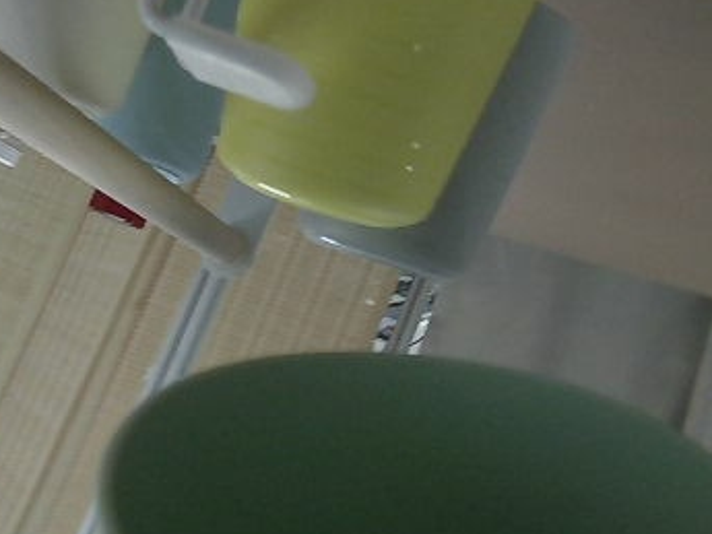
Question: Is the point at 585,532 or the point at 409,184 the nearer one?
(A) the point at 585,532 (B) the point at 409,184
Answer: (A)

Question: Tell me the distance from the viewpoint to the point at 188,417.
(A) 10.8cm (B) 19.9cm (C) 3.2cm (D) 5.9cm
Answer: (B)

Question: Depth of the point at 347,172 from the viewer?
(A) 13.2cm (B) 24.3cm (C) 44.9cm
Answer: (B)

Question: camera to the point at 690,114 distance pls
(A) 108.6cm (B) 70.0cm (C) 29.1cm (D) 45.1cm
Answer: (D)

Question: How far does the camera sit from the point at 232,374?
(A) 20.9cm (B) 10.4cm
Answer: (A)

